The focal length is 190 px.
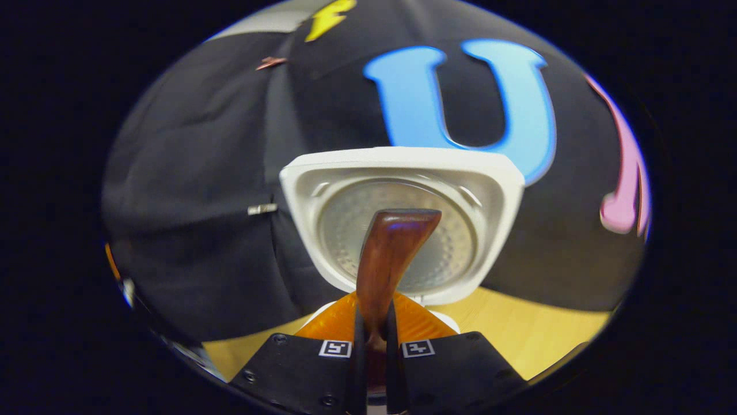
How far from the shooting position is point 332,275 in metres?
0.257

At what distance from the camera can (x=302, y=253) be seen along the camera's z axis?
2.130 feet

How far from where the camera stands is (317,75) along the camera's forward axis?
1.331ft

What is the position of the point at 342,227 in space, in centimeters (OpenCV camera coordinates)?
(-3.2, 2.0, 21.4)

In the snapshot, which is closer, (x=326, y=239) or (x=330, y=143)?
(x=326, y=239)

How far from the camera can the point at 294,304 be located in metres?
0.589

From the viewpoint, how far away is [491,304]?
13.64 inches

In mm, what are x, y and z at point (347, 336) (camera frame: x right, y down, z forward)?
(-12, 75, 77)

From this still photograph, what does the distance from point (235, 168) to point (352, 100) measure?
484 mm

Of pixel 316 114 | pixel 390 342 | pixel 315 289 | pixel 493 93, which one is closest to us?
pixel 390 342

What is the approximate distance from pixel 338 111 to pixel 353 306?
49.2 cm

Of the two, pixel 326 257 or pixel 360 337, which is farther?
pixel 326 257

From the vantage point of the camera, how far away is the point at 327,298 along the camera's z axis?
67.7cm

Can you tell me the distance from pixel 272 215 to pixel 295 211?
467 millimetres

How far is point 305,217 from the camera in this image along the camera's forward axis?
21.9cm

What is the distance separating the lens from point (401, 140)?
0.342 metres

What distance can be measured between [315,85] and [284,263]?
27.49 inches

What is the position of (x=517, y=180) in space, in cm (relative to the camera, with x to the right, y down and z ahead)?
(11.5, -2.8, 10.8)

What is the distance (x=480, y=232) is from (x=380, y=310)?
0.411 feet

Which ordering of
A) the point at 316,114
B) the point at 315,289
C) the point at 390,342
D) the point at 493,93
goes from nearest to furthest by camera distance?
the point at 390,342, the point at 493,93, the point at 316,114, the point at 315,289

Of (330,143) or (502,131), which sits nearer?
(502,131)

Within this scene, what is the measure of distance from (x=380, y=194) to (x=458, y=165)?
78 millimetres

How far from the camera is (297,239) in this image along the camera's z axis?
646 millimetres
